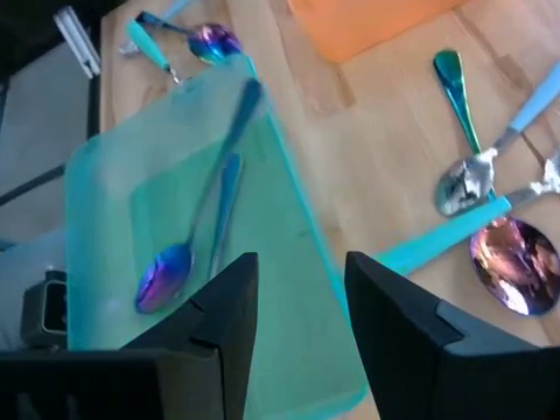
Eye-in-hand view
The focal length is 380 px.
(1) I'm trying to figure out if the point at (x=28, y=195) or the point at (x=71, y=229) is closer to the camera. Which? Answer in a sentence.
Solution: The point at (x=71, y=229) is closest.
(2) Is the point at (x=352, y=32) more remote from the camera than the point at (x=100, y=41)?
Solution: no
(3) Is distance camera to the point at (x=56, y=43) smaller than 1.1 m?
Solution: yes
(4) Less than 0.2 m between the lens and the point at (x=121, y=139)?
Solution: no
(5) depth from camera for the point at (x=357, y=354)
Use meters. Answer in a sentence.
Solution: It's 0.240 m away.
